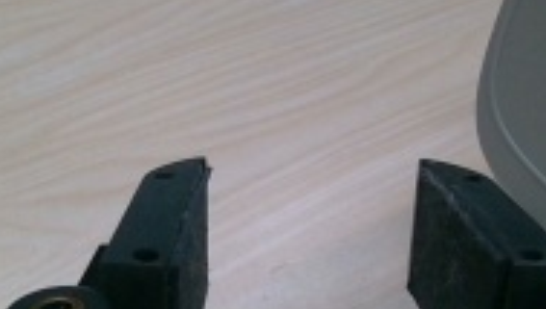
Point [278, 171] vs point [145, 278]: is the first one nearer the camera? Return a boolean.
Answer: false
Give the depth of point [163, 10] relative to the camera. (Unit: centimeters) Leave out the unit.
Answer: 37.0
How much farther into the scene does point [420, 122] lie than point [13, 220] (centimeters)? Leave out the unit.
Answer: 7.1
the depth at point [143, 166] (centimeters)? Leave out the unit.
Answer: 28.3
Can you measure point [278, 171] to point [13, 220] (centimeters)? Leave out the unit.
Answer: 11.6
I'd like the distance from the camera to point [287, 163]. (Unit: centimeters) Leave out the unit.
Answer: 29.4
